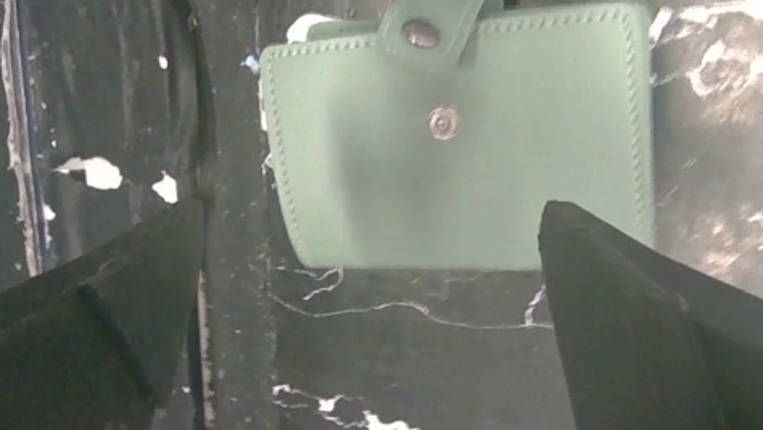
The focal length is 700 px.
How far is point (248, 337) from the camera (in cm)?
25.6
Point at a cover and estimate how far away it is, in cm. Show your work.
Position in the image: (469, 160)
Edges: (263, 128), (651, 123)
Size in pixels = sqrt((651 - 263)^2 + (128 - 123)^2) = 388 px
True size: about 10.9 cm
Distance from the camera = focal length * true size / size in pixels = 700 * 10.9 / 388 = 19.7 cm
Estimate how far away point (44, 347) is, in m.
0.090
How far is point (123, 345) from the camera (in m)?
0.112
